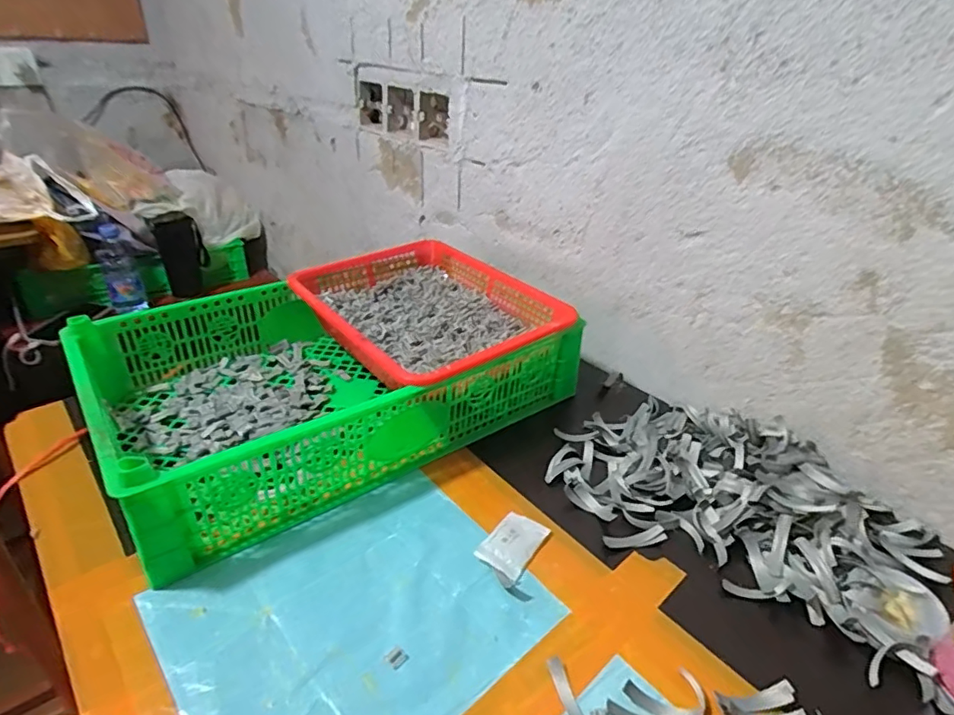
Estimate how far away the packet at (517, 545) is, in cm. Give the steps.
Edges: (545, 526), (504, 587)
Physical span ≈ 6.2 cm
Span in the image = √((545 − 504)² + (587 − 526)²) = 73 px
Focal length ≈ 550 px
Depth = focal length × physical span / span in the image = 550 × 6.2 / 73 = 46.7 cm
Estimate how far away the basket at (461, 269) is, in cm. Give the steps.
Edges: (286, 280), (577, 320)
Physical span ≈ 34.9 cm
Span in the image = √((577 − 286)² + (320 − 280)²) = 294 px
Depth = focal length × physical span / span in the image = 550 × 34.9 / 294 = 65.3 cm
